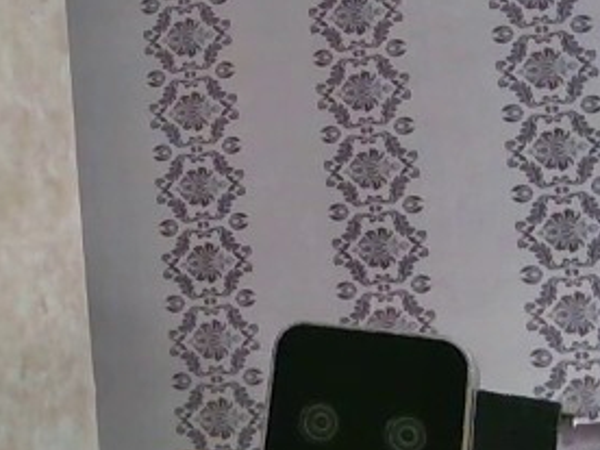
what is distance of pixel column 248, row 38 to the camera It's about 670 millimetres away.
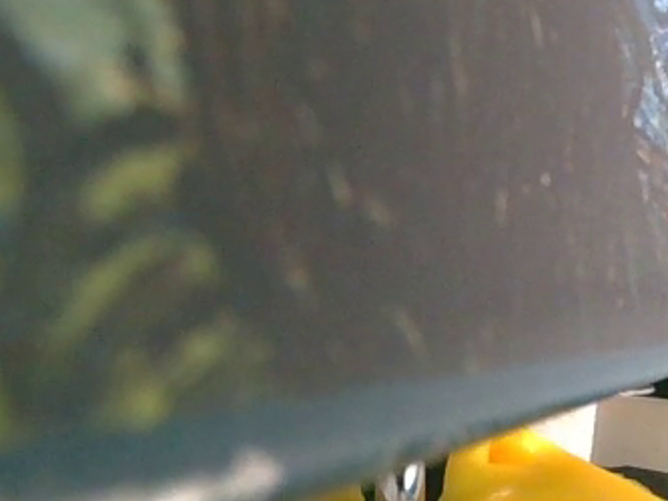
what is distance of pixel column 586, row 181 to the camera It's about 86 millimetres away.
